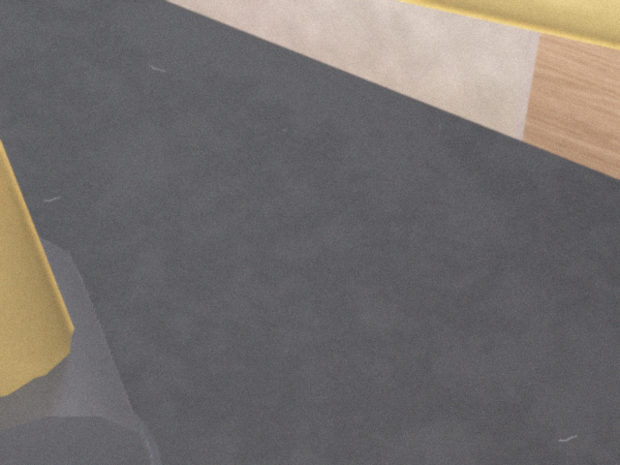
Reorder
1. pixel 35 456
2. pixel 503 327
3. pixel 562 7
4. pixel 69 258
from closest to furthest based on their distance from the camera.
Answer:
pixel 562 7, pixel 35 456, pixel 69 258, pixel 503 327

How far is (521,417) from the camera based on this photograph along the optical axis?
30.23 inches

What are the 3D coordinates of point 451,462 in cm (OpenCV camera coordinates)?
(7.1, 11.5, 74.7)

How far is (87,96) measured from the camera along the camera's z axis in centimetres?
93.3

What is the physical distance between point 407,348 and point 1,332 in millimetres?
287

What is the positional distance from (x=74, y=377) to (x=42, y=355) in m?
0.019

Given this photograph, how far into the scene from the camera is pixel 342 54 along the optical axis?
1.940 meters

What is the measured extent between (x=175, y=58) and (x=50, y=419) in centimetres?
42.0

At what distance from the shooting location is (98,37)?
38.34 inches

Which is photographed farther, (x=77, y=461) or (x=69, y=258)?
(x=69, y=258)

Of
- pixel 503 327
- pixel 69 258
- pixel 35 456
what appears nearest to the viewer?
pixel 35 456

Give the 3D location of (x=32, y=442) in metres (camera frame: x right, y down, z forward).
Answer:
(-0.109, 0.082, 0.588)

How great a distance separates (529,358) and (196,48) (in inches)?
12.46

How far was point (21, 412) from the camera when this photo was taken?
58.2cm

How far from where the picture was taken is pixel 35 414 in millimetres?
582

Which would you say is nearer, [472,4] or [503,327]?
[472,4]

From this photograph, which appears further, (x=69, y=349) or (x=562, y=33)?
(x=69, y=349)

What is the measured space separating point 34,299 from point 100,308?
23.7cm

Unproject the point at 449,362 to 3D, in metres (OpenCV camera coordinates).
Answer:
(0.074, 0.069, 0.792)

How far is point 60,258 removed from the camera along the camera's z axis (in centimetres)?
66.6

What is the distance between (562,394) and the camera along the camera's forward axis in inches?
30.65

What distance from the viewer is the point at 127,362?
2.582 ft

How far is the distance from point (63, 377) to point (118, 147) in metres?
0.320
